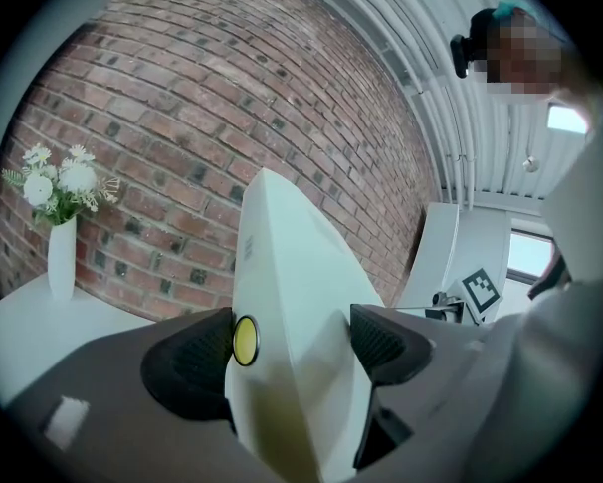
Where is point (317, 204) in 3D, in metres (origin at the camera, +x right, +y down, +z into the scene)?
(0.055, -0.124, 0.494)

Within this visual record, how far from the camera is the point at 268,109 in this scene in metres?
0.334

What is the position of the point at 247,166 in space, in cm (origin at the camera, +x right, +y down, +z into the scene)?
(-13.8, -19.2, 34.7)

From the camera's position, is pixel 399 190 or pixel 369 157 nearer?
pixel 369 157

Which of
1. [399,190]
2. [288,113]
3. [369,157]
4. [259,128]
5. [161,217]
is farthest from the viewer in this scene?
[399,190]

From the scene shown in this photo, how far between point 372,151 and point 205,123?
68.1cm

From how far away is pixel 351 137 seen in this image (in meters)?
0.523

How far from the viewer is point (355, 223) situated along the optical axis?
62.5cm

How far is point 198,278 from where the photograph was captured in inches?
13.21

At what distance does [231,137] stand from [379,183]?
2.226ft

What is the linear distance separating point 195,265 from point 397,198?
1.037 meters

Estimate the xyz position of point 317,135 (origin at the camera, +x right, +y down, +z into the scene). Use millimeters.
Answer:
(57, -353, 439)

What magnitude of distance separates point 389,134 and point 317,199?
674mm

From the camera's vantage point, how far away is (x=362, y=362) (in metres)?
0.072

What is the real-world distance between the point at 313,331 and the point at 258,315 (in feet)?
0.102

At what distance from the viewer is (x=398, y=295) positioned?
119.1 cm

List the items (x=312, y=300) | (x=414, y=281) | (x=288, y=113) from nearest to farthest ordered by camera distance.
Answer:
(x=312, y=300) < (x=288, y=113) < (x=414, y=281)

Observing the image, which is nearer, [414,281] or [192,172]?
[192,172]

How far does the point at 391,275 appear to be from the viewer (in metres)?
0.978

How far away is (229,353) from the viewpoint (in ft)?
0.240

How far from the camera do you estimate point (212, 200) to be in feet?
1.053

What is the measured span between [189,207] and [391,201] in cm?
92.8

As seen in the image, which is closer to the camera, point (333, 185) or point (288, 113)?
point (288, 113)
